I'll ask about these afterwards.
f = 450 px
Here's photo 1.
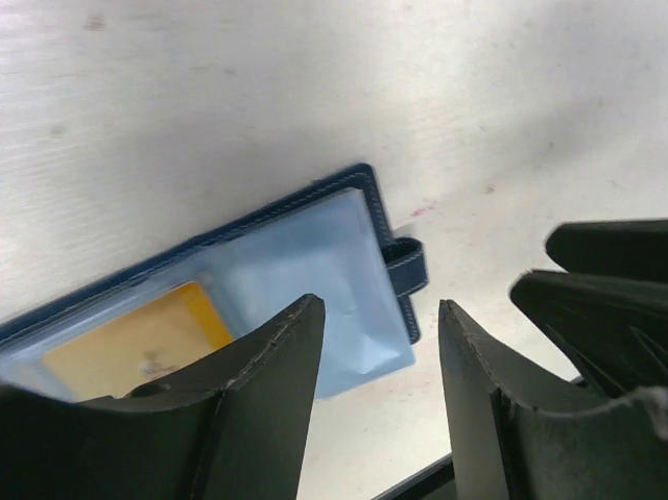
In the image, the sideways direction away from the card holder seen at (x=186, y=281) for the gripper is right.
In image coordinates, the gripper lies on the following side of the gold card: right.
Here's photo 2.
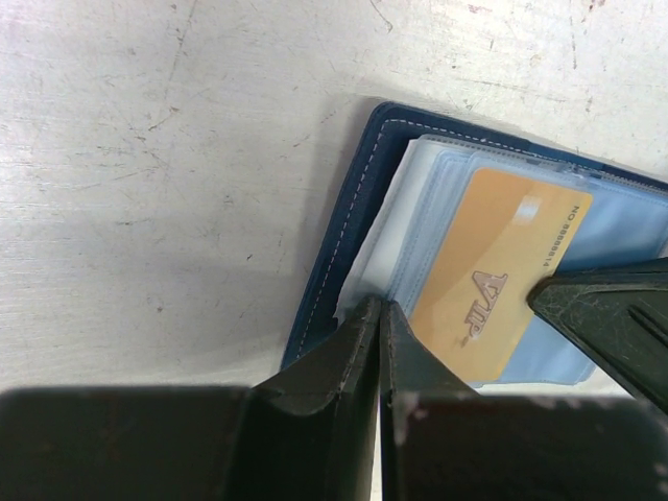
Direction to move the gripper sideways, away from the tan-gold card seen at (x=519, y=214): left.
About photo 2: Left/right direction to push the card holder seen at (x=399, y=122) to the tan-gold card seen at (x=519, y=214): right.
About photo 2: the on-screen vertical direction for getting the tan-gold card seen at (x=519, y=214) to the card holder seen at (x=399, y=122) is up
